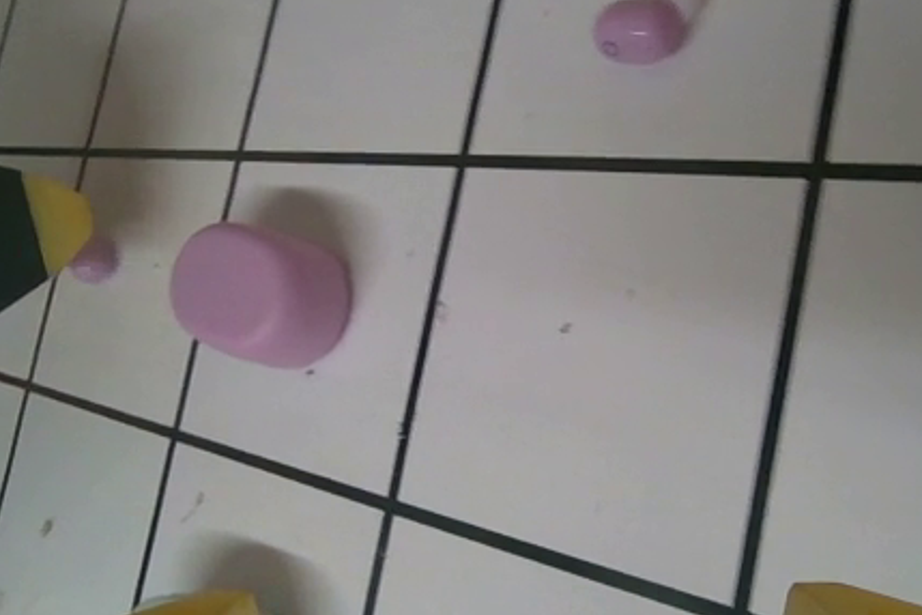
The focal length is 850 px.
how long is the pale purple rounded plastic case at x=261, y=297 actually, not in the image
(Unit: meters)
0.056 m.
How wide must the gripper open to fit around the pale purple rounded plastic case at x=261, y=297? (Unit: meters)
0.037 m.
